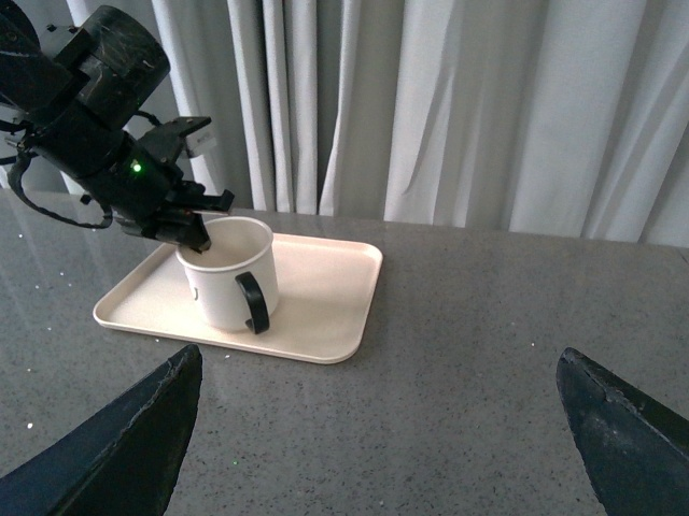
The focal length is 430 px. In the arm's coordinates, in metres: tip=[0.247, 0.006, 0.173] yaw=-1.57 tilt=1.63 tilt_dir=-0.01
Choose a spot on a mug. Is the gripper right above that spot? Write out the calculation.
Mug: at (233, 280)
Where the gripper would land: below the image
Gap right in the image: about -0.115 m
Gap up in the image: about 0.275 m
Image right, in the arm's axes = (cos(yaw), sin(yaw)) = (cos(-1.57), sin(-1.57)) = (0.001, -1.000)
Image up, in the arm's axes = (-sin(yaw), cos(yaw)) = (1.000, 0.001)
Move = gap right * image right + gap up * image up = -0.115 * (0.001, -1.000) + 0.275 * (1.000, 0.001) = (0.275, 0.115) m
Target = tip + move = (0.247, 0.006) + (0.275, 0.115) = (0.522, 0.121) m
Distance to move = sqrt(0.275^2 + 0.115^2) = 0.298 m
Lined up (within 0.02 m)? 0.298 >= 0.02, so no
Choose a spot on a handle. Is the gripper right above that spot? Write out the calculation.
Handle: at (259, 323)
Where the gripper would land: below the image
Gap right in the image: about -0.094 m
Gap up in the image: about 0.268 m
Image right, in the arm's axes = (cos(yaw), sin(yaw)) = (cos(-1.57), sin(-1.57)) = (0.001, -1.000)
Image up, in the arm's axes = (-sin(yaw), cos(yaw)) = (1.000, 0.001)
Move = gap right * image right + gap up * image up = -0.094 * (0.001, -1.000) + 0.268 * (1.000, 0.001) = (0.268, 0.094) m
Target = tip + move = (0.247, 0.006) + (0.268, 0.094) = (0.515, 0.100) m
Distance to move = sqrt(0.268^2 + 0.094^2) = 0.284 m
Lined up (within 0.02 m)? 0.284 >= 0.02, so no
